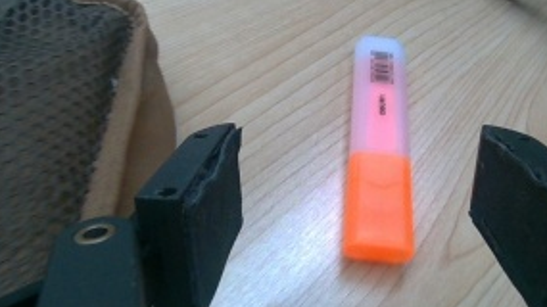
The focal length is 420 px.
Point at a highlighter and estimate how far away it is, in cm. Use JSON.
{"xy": [379, 213], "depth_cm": 14.6}
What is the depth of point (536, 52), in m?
0.239
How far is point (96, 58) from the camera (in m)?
0.139
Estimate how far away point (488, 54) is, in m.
0.234
